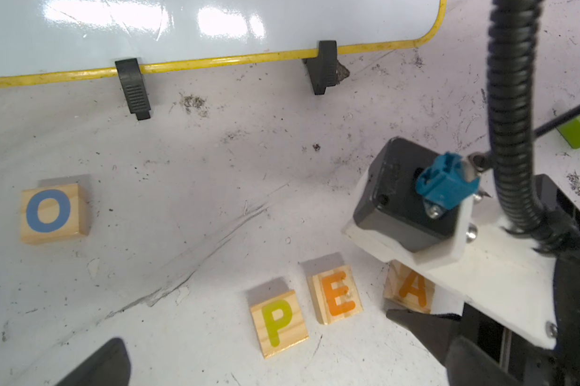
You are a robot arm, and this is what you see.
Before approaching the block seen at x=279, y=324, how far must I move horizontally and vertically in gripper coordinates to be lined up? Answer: Left: 0.8 cm, down: 7.7 cm
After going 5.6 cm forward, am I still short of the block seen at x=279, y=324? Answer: Yes
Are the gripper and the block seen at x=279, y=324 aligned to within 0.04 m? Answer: No
